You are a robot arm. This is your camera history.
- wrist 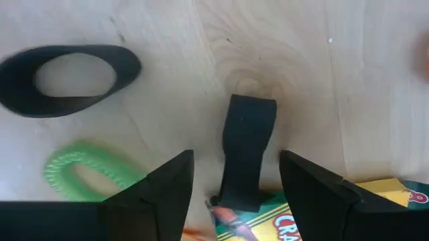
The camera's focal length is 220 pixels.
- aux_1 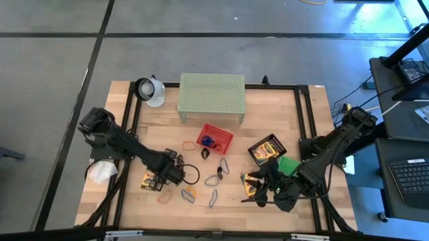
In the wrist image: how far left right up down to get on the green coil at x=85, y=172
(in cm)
8 to the left, 1 down

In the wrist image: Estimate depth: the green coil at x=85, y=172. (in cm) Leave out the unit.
12

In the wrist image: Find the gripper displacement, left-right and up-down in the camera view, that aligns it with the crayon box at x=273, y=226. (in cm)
2 to the right, 4 down

